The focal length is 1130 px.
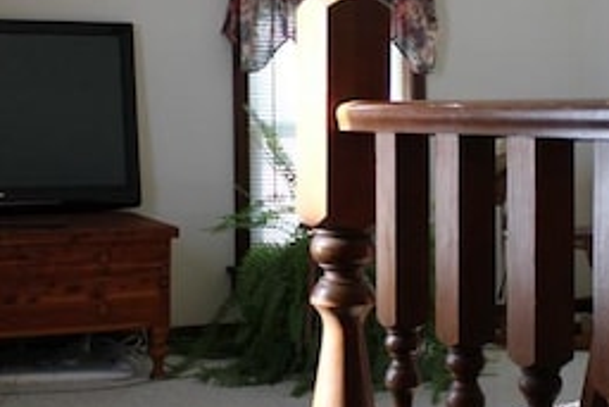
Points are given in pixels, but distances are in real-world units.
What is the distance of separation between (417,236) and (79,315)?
3318mm

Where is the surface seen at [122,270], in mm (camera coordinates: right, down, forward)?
(-696, 252, 4338)

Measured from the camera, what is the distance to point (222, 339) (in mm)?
4858

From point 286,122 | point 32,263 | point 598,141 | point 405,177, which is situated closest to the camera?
point 598,141

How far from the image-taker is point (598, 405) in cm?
107

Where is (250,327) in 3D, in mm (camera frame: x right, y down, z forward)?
(-214, 491, 4551)

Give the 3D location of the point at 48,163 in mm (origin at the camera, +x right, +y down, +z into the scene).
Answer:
(-1072, -171, 4724)

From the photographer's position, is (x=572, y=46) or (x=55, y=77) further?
(x=572, y=46)

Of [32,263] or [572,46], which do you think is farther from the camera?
[572,46]

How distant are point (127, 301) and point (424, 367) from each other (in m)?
1.16

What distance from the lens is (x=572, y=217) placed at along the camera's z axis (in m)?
0.91

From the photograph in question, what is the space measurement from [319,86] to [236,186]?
3.99 m

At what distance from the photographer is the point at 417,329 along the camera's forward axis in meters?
1.18

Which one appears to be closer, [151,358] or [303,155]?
[303,155]

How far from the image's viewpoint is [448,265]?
1057 mm

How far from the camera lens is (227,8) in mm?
5142

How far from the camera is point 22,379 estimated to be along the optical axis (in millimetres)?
4267

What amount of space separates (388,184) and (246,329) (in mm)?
3482

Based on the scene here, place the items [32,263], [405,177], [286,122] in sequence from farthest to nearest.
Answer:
[286,122] → [32,263] → [405,177]

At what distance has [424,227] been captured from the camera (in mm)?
1144

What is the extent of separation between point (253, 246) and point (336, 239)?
375cm

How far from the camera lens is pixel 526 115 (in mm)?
865

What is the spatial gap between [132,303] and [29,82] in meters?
1.07
